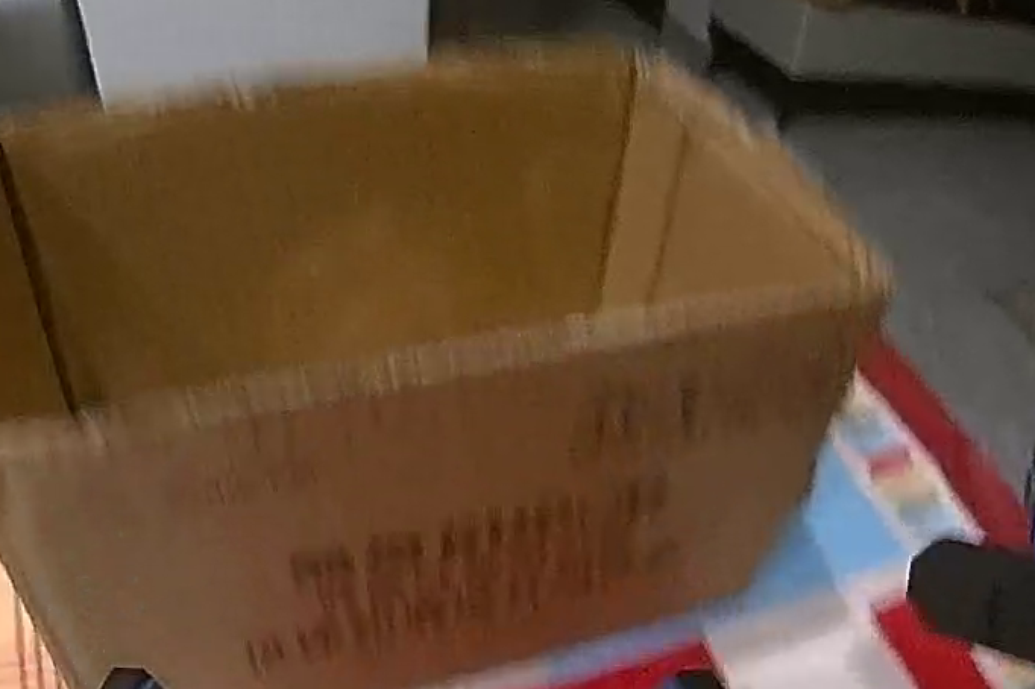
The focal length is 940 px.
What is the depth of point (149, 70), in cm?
126.3
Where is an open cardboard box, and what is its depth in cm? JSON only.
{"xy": [422, 539], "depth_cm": 23.4}
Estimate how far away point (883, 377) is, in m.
0.42
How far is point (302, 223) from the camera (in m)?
0.33
